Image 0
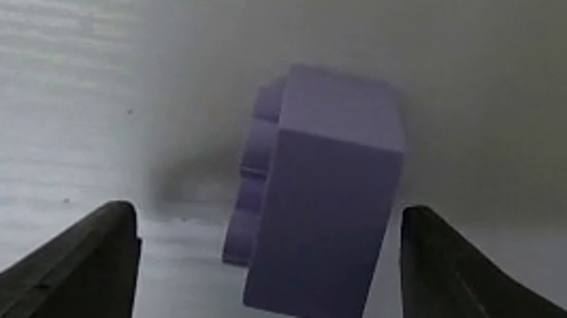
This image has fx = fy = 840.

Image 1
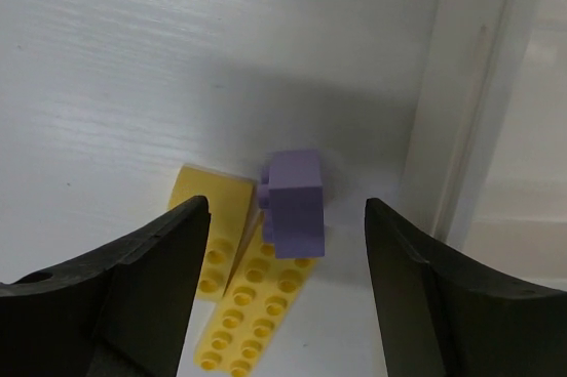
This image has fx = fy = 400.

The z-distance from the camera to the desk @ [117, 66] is 151mm.
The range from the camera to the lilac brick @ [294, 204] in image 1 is 143mm.
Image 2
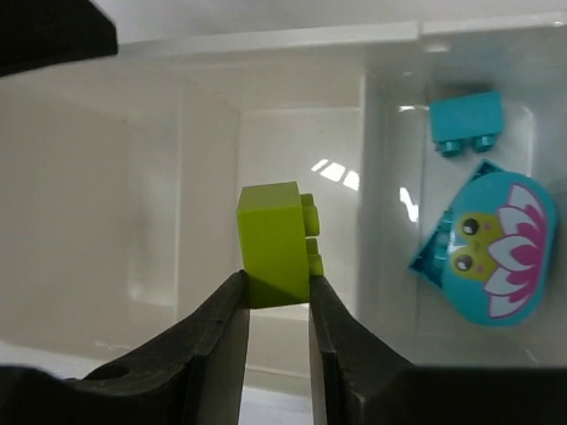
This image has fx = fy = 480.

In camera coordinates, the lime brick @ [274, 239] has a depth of 140mm.
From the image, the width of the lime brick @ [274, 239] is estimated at 23mm.
